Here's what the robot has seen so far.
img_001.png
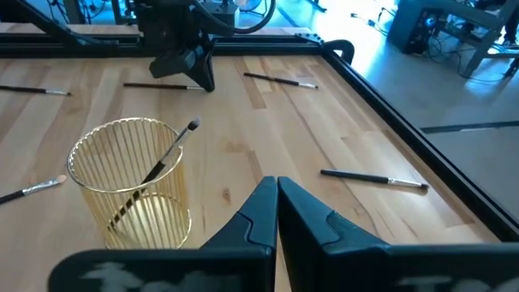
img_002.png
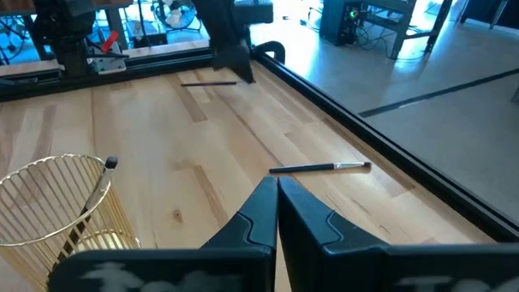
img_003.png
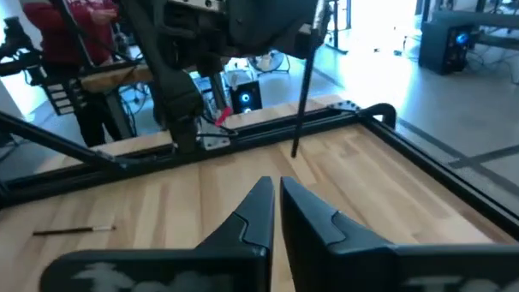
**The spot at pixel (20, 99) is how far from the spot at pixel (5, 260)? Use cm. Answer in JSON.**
{"value_cm": 389.1}

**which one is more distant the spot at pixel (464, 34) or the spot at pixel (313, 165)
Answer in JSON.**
{"value": "spot at pixel (464, 34)"}

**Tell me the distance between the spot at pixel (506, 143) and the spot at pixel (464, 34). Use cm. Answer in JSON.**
{"value_cm": 150.2}

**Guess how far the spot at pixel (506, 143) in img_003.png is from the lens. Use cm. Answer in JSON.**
{"value_cm": 178.4}

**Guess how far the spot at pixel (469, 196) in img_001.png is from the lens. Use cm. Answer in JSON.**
{"value_cm": 33.1}

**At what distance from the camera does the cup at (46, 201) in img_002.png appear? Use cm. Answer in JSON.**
{"value_cm": 25.8}

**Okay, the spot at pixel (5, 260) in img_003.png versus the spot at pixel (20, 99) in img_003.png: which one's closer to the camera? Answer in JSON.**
{"value": "spot at pixel (5, 260) in img_003.png"}

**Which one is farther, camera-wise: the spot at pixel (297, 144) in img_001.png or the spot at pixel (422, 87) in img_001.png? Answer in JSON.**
{"value": "spot at pixel (422, 87) in img_001.png"}

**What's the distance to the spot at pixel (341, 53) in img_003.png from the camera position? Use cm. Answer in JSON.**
{"value_cm": 406.1}

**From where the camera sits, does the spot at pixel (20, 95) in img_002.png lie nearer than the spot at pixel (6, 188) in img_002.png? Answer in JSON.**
{"value": false}

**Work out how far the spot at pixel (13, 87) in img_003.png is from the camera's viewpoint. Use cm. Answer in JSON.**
{"value_cm": 317.5}

